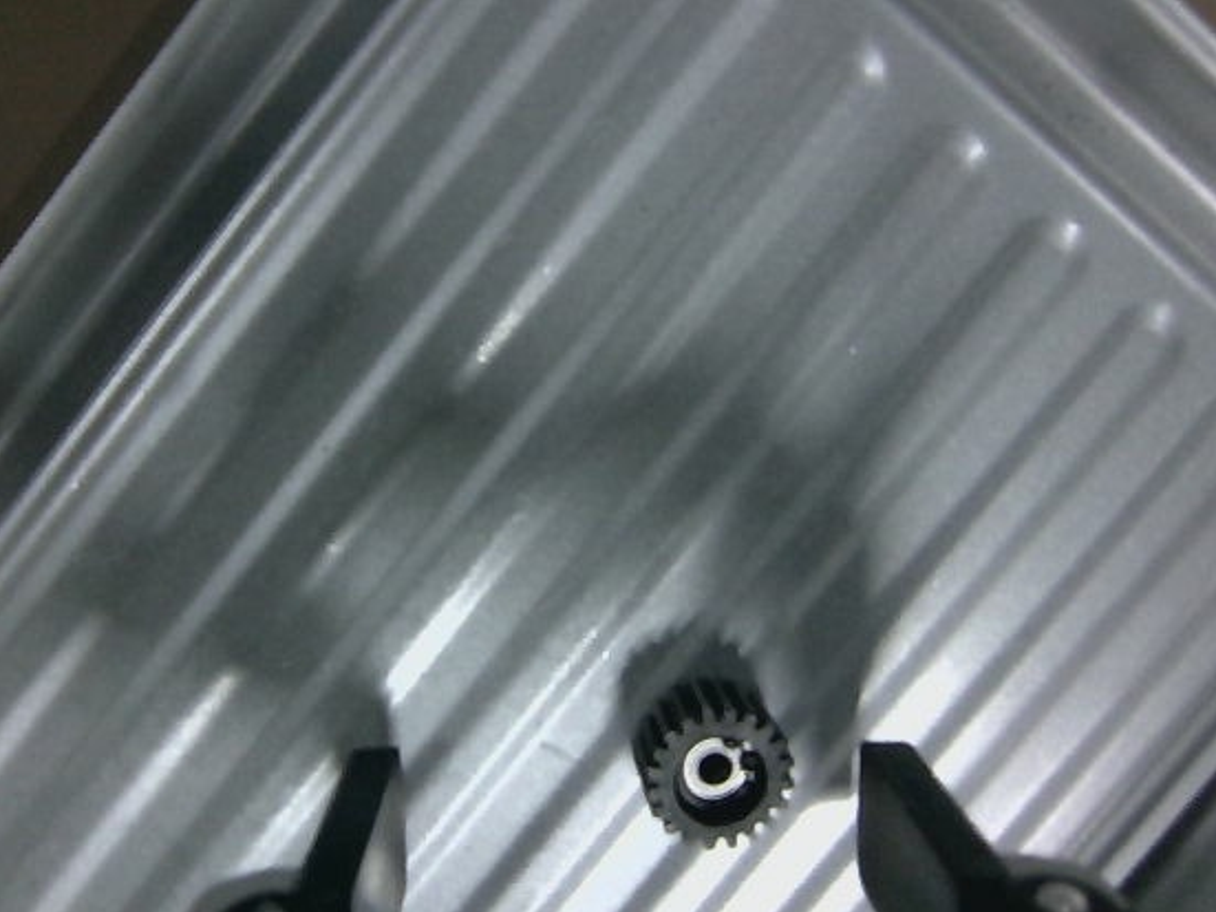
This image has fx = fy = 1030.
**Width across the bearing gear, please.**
The bearing gear: about 21 mm.

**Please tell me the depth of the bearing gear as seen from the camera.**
That's 145 mm.

